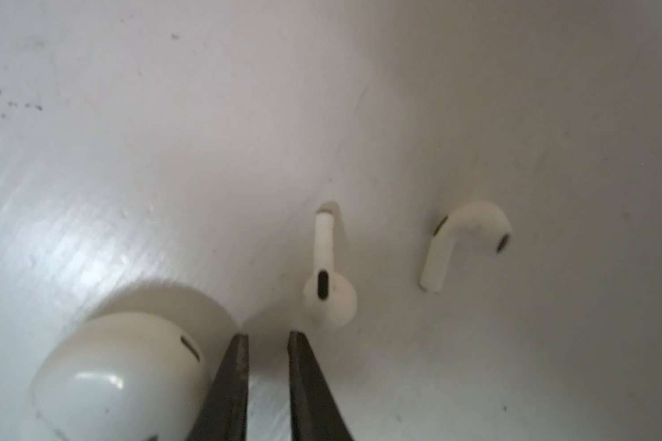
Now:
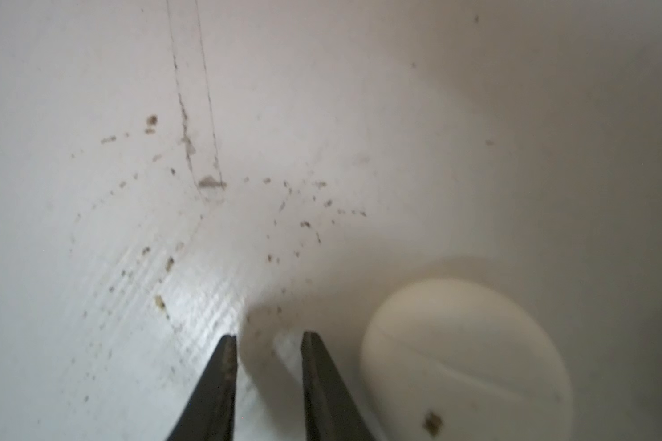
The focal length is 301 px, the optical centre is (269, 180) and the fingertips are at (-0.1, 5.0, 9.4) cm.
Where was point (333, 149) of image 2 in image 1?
[2, 27]
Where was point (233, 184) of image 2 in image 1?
out of view
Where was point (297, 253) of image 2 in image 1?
out of view
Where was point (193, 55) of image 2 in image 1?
out of view
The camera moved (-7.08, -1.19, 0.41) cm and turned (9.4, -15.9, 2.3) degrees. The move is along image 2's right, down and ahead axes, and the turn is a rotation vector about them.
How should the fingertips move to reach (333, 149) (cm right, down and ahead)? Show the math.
Match in image 1: (2, 27)
Lens distortion: small
Without the rotation = (2, 27) rotated by (-9.4, 15.9, -2.3) degrees = (131, 111)
Parallax in x = 131 - 333 = -202 px
Pixels from centre = 131 - 269 = -138 px
Depth = (focal length * move right - pixels from centre * move ahead) / parallax = (301 * (-7.08) - (-138) * 0.41) / (-202) = (-2131.08 - (-56.58)) / (-202) = -2074.5 / (-202) = 10.3 cm
Right of the camera = (x - centre x) * depth / focal length = (333 - 269) * 10.3 / 301 = 2.2 cm
Down from the camera = (y - centre y) * depth / focal length = (149 - 180) * 10.3 / 301 = -1.1 cm
From the fingertips = (right, down, depth) - fingertips = (2.2, -1.1, 10.3) - (-0.1, 5.0, 9.4) = (2.3, -6.1, 0.9) cm
Between the fingers? no
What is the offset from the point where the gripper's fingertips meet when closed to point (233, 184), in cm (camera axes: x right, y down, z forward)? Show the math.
Match in image 1: out of view, so can't triangulate
Depth by eye: about 10.7 cm
Right of the camera = (x - centre x) * depth / focal length = (233 - 269) * 10.7 / 301 = -1.3 cm
Down from the camera = (y - centre y) * depth / focal length = (184 - 180) * 10.7 / 301 = 0.1 cm
From the fingertips = (right, down, depth) - fingertips = (-1.3, 0.1, 10.7) - (-0.1, 5.0, 9.4) = (-1.2, -4.9, 1.3) cm
Between the fingers? no
